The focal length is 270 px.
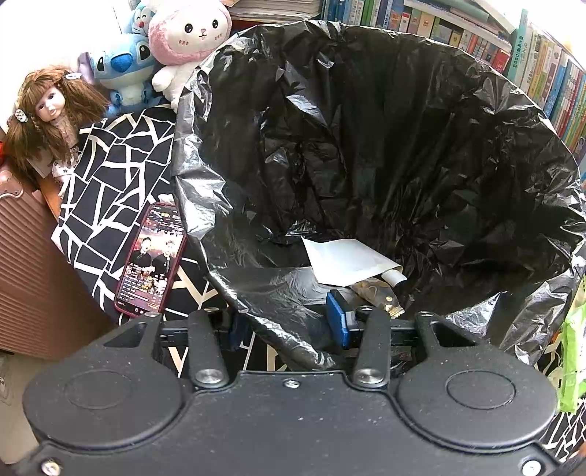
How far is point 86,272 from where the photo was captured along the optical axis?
1.090 feet

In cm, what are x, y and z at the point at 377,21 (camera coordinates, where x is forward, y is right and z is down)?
(37.6, 15.8, -38.9)

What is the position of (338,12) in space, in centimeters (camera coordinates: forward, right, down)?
(37.9, 8.7, -40.7)

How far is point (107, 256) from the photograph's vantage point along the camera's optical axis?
13.51 inches

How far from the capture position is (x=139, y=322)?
0.082 metres

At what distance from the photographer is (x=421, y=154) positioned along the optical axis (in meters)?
0.257

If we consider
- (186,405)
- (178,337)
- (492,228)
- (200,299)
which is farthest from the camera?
(200,299)

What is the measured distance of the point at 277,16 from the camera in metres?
0.403

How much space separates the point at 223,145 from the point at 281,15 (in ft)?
1.302

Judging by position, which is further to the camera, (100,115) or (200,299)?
(100,115)

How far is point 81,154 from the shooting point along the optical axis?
0.413 metres

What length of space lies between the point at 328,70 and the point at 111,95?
0.486 m

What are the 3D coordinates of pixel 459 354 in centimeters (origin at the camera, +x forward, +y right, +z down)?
(6.3, 4.8, 3.5)

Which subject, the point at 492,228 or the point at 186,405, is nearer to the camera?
the point at 186,405

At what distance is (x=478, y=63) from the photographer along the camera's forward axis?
16.3cm

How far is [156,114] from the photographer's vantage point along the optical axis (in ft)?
1.508

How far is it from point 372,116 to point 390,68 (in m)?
0.058

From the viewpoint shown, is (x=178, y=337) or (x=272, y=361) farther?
(x=272, y=361)

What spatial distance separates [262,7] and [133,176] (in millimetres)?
408

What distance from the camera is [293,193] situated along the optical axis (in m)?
0.307

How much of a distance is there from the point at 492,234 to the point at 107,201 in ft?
1.741

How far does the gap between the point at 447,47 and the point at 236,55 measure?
19.1 cm

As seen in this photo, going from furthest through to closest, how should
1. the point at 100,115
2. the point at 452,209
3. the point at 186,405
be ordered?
the point at 100,115 > the point at 452,209 > the point at 186,405
